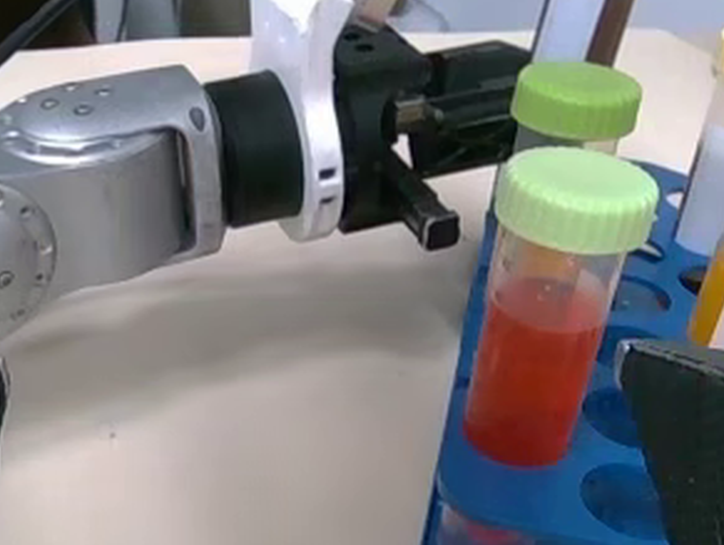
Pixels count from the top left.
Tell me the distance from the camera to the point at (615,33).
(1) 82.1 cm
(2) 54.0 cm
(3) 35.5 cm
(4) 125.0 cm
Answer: 3
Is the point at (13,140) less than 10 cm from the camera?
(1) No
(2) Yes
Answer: 1
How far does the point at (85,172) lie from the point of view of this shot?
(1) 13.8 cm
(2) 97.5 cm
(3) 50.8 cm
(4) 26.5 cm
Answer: 4
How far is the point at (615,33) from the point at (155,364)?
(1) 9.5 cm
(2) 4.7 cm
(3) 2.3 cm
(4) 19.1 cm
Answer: 4
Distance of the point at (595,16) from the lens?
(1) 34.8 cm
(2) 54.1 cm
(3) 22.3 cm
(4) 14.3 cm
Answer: 1
